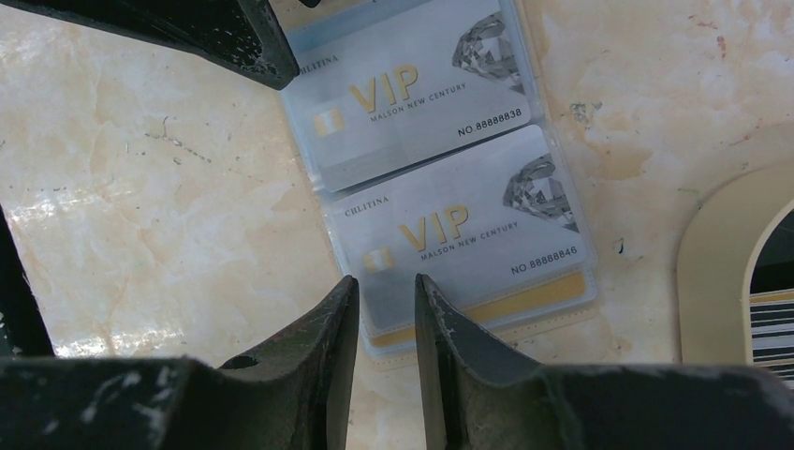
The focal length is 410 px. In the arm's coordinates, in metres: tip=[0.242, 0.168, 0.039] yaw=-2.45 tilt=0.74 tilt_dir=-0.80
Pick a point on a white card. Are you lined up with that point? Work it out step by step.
White card: at (406, 91)
Going straight down, the gripper lands at: (388, 277)
Gap right in the picture ≈ 0.006 m
Gap up in the picture ≈ 0.072 m
Picture right, in the arm's axes = (cos(yaw), sin(yaw)) = (cos(-2.45), sin(-2.45)) = (-0.770, -0.638)
Picture up, in the arm's axes = (-sin(yaw), cos(yaw)) = (0.638, -0.770)
Move = gap right * picture right + gap up * picture up = 0.006 * (-0.770, -0.638) + 0.072 * (0.638, -0.770) = (0.041, -0.059) m
New position = tip + move = (0.242, 0.168) + (0.041, -0.059) = (0.283, 0.109) m
Length of the move = sqrt(0.041^2 + (-0.059)^2) = 0.072 m
Lined up (within 0.02 m)? 0.072 >= 0.02, so no
